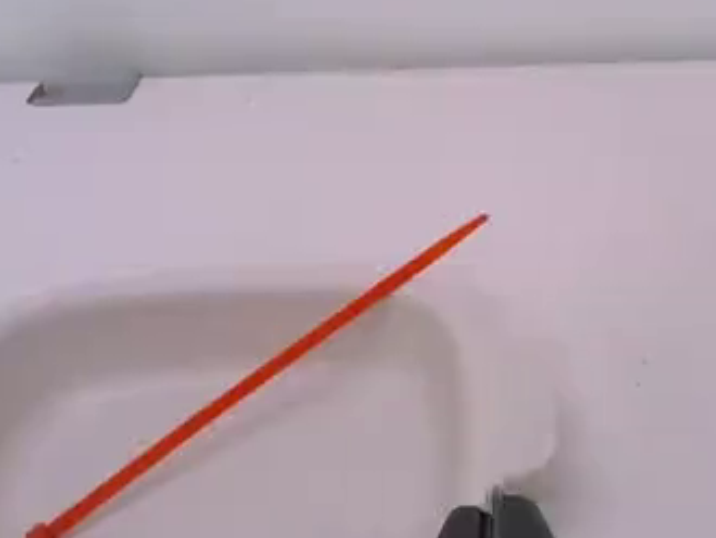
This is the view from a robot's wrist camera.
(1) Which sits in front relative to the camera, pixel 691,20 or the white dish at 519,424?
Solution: the white dish at 519,424
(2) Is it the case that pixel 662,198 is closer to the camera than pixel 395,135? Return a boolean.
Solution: true
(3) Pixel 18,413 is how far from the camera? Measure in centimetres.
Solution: 34.4 cm
